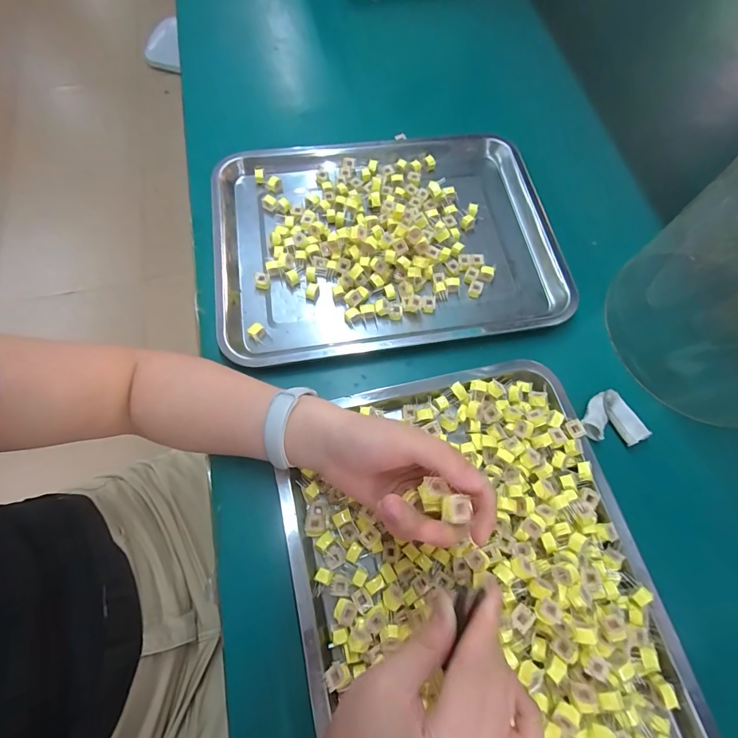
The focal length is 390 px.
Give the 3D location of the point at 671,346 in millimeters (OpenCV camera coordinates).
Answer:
(306, -23, 393)

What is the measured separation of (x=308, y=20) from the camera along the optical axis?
66.4 cm

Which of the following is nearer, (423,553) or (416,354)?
(423,553)

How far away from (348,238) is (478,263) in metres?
0.154

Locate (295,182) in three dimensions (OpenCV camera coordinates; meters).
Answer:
(-0.096, -0.243, 0.507)

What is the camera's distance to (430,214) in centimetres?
48.1

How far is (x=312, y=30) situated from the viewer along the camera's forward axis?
26.17 inches

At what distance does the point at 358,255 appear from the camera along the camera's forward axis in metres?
0.435

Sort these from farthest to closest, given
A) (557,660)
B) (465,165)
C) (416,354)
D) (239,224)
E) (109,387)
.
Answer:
(465,165) → (239,224) → (416,354) → (109,387) → (557,660)

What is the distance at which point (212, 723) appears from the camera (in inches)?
17.01

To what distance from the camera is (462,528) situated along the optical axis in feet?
0.779

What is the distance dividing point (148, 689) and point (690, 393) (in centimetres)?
62.3

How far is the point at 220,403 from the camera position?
0.322 metres

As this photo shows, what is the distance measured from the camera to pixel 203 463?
53.6 centimetres

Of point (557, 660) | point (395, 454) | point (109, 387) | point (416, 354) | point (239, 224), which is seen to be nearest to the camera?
point (395, 454)

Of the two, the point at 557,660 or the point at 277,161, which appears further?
the point at 277,161

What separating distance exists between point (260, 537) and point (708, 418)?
479 mm

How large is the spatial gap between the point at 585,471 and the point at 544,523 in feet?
0.212

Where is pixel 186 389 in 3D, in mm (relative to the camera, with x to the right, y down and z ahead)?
(-155, 17, 331)

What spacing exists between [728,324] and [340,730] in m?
0.437

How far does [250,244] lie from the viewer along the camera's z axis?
18.05 inches

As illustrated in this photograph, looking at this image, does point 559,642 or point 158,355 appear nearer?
point 559,642

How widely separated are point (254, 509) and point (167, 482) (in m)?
0.222
